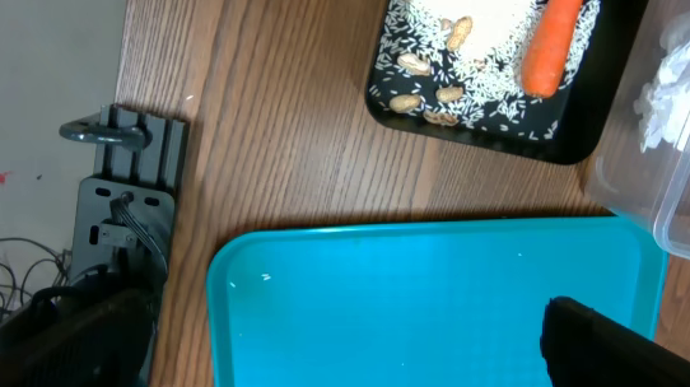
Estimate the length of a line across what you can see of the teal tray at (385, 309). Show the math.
True size ≈ 41.6 cm
Opposite edges: (210, 314), (659, 303)
Size in the image = √((659 - 210)² + (314 - 303)²) = 449 px
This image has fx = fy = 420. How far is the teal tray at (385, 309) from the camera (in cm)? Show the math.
Depth = focal length · true size / size in the image = 420 · 41.6 / 449 = 38.9 cm
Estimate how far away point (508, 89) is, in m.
0.34
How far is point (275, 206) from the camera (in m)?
0.35
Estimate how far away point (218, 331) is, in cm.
35.9
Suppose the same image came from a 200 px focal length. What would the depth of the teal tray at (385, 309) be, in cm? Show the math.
Depth = focal length · true size / size in the image = 200 · 41.6 / 449 = 18.5 cm
